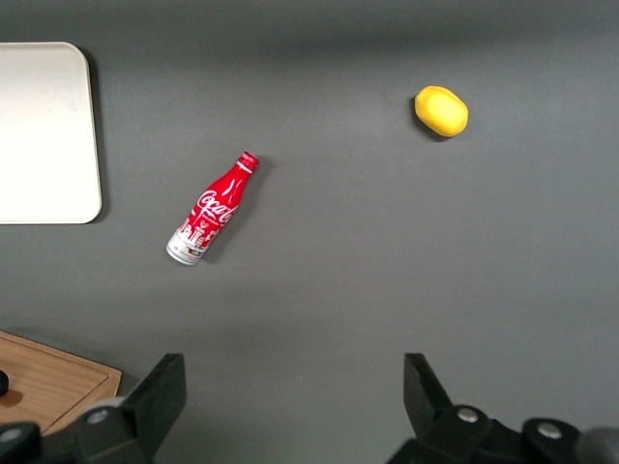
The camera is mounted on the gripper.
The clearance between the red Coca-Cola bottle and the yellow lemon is 0.24 meters.
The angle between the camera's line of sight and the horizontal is 81°.
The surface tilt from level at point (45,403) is 89°.
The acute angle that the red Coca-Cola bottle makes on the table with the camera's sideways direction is 52°.
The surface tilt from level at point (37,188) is 1°.
